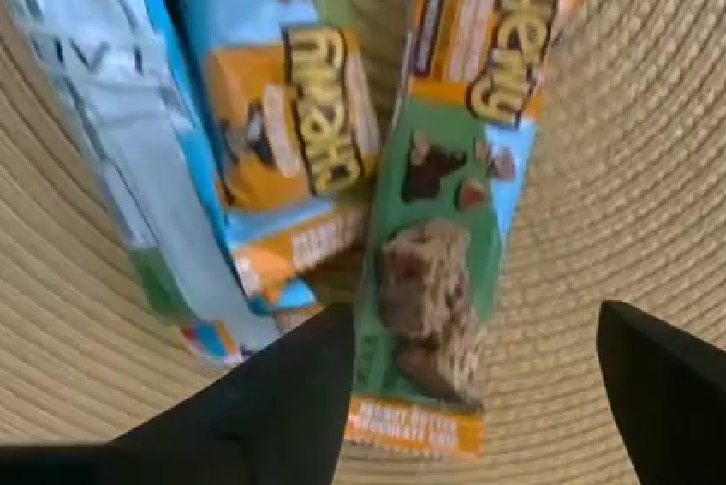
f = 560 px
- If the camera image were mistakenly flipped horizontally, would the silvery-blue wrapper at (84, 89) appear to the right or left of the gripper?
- Right
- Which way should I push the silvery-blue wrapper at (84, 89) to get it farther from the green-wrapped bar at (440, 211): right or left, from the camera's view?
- Left
